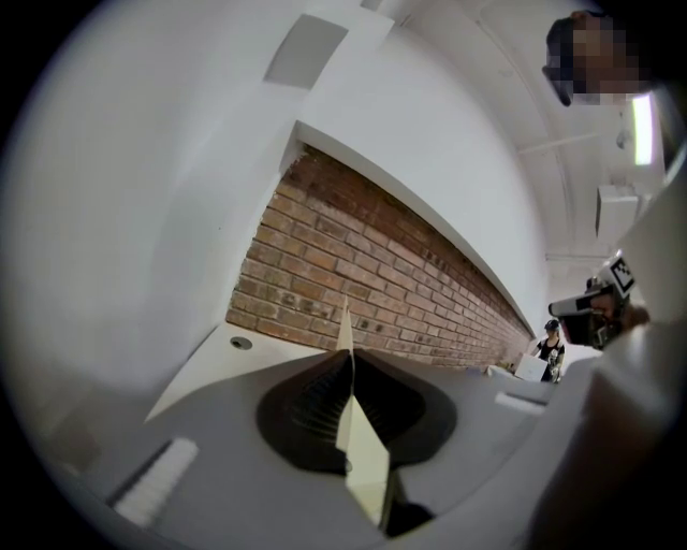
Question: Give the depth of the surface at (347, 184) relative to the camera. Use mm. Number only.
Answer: 579

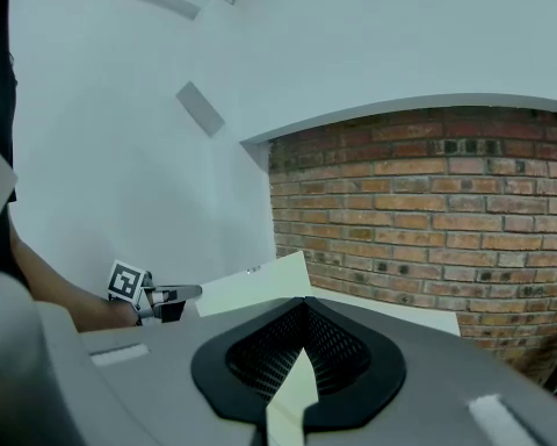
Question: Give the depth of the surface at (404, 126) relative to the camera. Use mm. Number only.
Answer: 426

